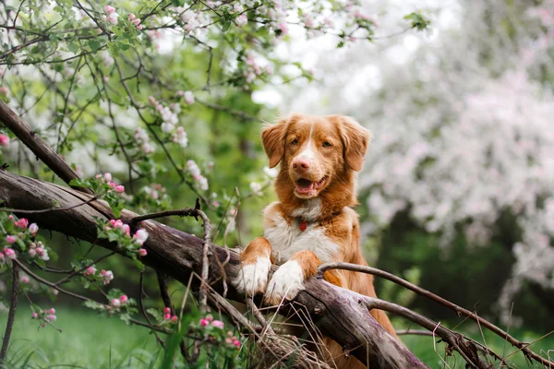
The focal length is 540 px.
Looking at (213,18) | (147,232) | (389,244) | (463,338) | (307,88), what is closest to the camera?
(147,232)

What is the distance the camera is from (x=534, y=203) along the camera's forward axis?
10516mm

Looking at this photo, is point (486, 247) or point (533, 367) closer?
point (533, 367)

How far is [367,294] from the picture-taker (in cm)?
357

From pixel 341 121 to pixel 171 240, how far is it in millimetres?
1672

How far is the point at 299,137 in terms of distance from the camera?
3719 millimetres

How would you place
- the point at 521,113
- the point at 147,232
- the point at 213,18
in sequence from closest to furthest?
the point at 147,232
the point at 213,18
the point at 521,113

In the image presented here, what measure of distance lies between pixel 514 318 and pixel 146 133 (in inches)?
373

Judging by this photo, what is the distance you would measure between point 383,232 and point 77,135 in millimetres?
9507

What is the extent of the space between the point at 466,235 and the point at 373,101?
370cm

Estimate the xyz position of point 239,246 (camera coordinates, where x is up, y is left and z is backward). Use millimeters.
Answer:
(-366, 219, -3154)

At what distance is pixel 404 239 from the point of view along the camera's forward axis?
12.5m

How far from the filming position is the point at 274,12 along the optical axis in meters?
3.44

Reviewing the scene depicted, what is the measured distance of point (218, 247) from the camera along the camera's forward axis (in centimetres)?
288

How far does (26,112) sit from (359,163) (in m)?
2.25

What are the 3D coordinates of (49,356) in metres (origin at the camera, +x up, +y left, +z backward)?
(-1.34, 1.77, -4.18)

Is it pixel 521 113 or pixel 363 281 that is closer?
pixel 363 281

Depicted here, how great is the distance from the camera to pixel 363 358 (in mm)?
2744

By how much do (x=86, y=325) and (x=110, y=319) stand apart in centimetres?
255

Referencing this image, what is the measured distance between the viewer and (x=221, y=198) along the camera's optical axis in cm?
464

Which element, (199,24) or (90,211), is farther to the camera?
(199,24)

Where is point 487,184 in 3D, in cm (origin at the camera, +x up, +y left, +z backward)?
(-1, -419, -1072)

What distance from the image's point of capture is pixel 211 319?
2082mm
